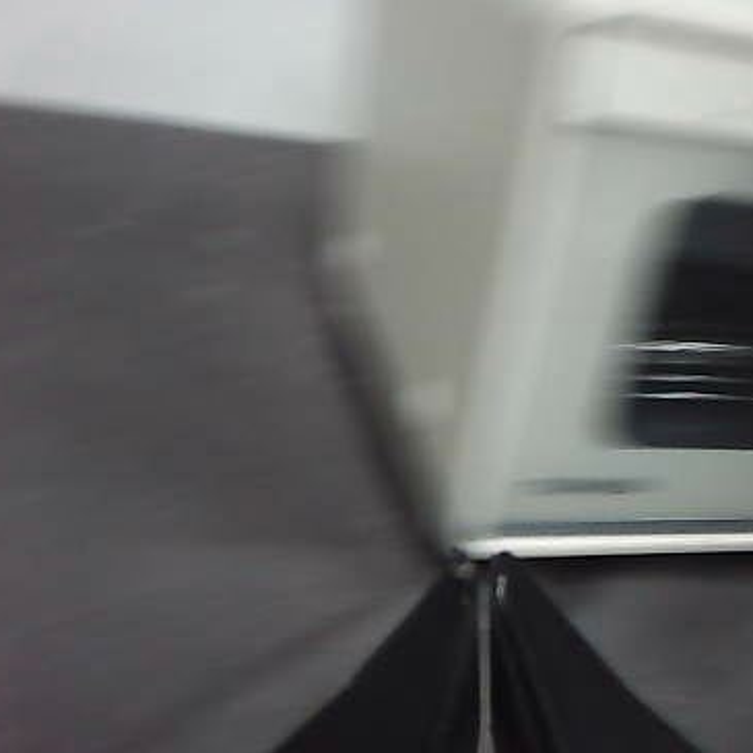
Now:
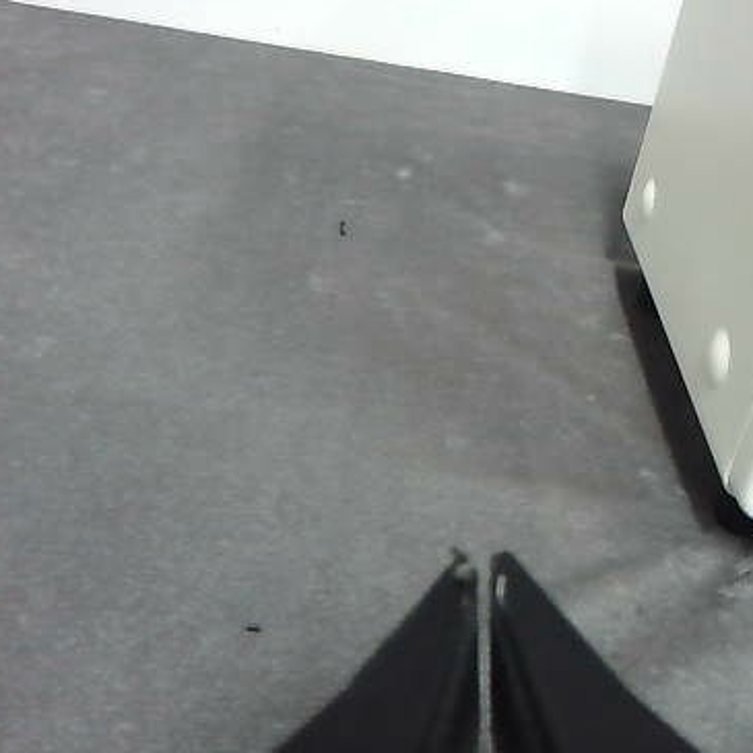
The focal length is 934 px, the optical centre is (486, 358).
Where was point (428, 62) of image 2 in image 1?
[122, 115]
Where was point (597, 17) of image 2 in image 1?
[296, 70]
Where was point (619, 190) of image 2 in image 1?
[326, 243]
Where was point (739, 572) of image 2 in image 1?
hidden
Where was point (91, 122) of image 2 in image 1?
out of view
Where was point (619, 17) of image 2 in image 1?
[318, 70]
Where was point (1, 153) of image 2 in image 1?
out of view
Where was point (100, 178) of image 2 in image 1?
out of view
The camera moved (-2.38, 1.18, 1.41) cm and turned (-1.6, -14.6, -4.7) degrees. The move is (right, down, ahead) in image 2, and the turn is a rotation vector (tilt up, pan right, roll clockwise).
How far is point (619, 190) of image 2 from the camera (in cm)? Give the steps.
In image 1: (326, 243)
Lens distortion: small
With the camera's turn undone = (326, 243) rotated by (1.6, 14.6, 4.7) degrees = (576, 215)
Shift in x = 576 - 619 = -43 px
Pixels from centre = 576 - 486 = 90 px
Depth = (focal length * move right - pixels from centre * move ahead) / shift = (934 * (-2.38) - 90 * 1.41) / (-43) = (-2222.92 - 126.9) / (-43) = -2349.82 / (-43) = 54.6 cm
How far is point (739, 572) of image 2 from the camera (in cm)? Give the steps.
In image 1: hidden, so can't triangulate
Depth ≈ 30.3 cm
